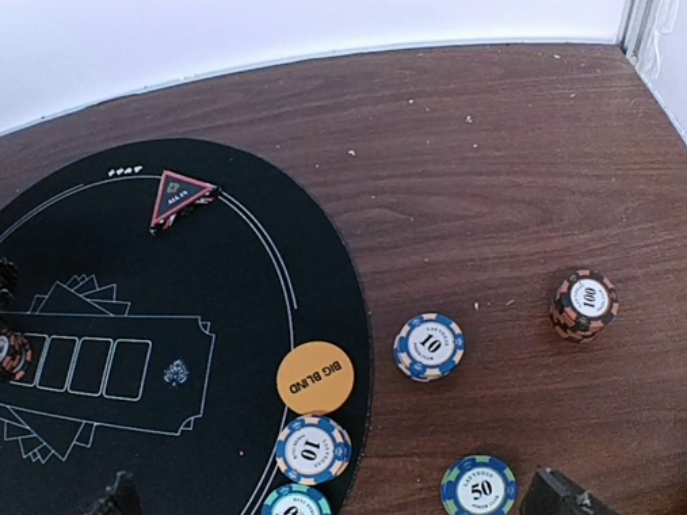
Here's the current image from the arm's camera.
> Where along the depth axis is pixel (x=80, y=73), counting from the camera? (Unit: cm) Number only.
49.7
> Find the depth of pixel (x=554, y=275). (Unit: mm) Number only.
300
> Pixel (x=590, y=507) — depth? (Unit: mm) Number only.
71
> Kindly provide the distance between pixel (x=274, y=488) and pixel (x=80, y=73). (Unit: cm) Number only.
54.3
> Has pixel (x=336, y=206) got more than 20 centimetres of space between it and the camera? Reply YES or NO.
YES
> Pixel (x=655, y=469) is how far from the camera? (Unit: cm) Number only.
21.7
